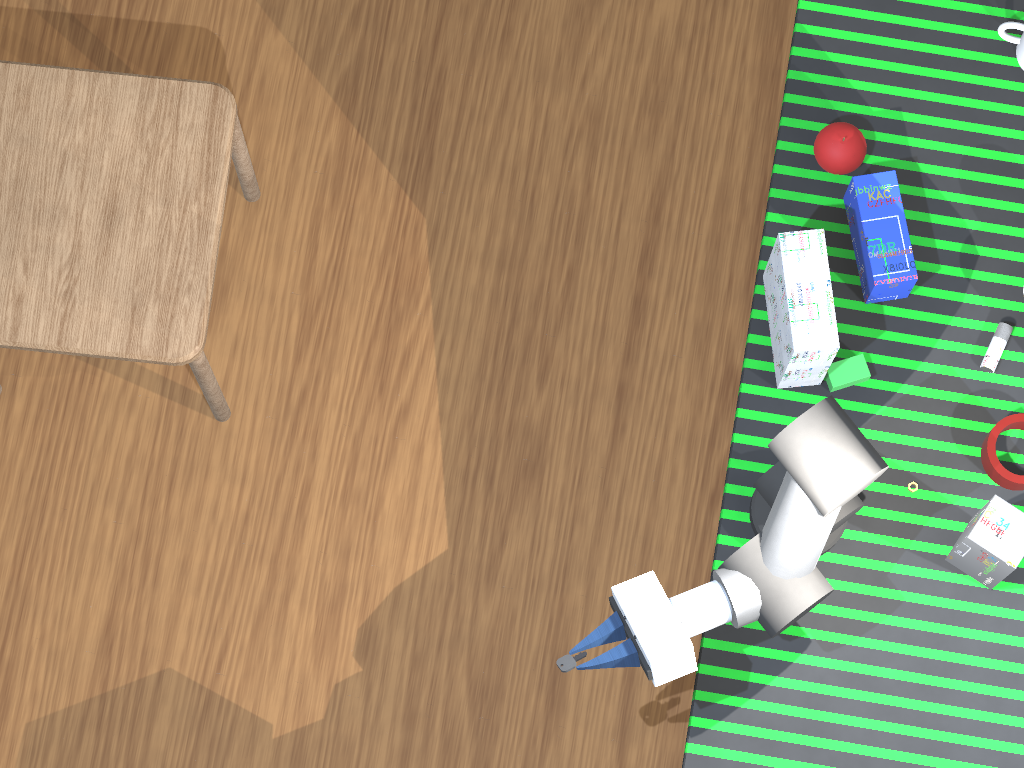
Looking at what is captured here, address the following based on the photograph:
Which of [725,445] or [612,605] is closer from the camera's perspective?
[612,605]

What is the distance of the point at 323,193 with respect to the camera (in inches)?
169.66

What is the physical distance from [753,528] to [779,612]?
340mm

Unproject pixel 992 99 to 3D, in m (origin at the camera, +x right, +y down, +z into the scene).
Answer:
(0.691, -0.409, 3.688)

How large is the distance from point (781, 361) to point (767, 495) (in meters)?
0.215

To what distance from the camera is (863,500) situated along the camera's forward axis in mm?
3549

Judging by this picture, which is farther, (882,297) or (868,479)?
(882,297)

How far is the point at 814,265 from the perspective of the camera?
340.8 centimetres

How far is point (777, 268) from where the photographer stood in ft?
11.363

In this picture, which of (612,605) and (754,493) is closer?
(612,605)

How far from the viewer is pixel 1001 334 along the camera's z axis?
358.4cm

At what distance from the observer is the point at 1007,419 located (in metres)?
3.528

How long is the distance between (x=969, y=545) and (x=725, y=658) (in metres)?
0.368

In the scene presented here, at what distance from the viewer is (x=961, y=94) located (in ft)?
12.104

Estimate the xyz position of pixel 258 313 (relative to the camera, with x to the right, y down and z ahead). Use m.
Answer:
(-0.421, -0.117, 4.260)

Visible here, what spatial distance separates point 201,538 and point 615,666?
116.1cm

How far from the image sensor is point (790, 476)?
3.141 meters
